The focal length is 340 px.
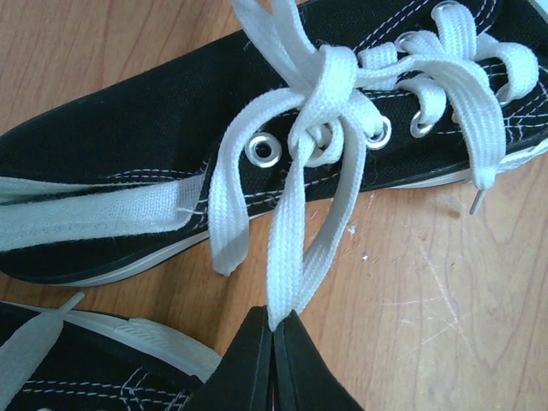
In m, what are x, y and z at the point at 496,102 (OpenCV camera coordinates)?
(0.066, -0.031, 0.096)

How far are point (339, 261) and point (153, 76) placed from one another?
10.0 centimetres

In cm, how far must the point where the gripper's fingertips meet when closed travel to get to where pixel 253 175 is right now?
4.4

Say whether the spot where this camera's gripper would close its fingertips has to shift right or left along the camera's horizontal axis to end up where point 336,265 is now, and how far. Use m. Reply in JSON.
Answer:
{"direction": "right", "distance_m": 0.027}

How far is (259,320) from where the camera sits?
83mm

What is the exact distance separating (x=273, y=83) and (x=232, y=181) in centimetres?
4.9

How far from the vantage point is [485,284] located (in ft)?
0.458

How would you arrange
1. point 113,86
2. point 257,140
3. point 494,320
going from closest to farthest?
point 257,140, point 113,86, point 494,320

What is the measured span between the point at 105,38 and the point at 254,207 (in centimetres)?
11.5

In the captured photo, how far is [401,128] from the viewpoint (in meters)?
0.102

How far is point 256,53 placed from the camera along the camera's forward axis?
119 mm

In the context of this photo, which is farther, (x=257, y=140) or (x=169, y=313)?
(x=169, y=313)

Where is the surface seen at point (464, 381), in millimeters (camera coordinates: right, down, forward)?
(78, 70, 133)

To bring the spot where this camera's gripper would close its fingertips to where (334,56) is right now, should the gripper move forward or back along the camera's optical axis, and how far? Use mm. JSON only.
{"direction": "back", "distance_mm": 17}

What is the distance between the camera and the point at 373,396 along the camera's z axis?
13.1 cm

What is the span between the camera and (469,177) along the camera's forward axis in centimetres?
13.1

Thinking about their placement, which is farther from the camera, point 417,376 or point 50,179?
point 417,376

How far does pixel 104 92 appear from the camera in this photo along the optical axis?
0.115m

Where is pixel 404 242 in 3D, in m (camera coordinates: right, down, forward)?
(0.057, 0.015, 0.141)

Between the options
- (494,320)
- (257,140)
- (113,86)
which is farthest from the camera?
(494,320)

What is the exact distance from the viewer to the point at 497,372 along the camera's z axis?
134 mm

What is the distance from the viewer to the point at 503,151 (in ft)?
0.331

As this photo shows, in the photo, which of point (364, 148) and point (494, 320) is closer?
point (364, 148)

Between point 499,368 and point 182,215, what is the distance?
0.140 meters

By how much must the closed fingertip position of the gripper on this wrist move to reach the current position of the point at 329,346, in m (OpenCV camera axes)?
(0.023, 0.021, 0.039)

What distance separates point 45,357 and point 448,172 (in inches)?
5.51

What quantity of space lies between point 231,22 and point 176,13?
1.00 inches
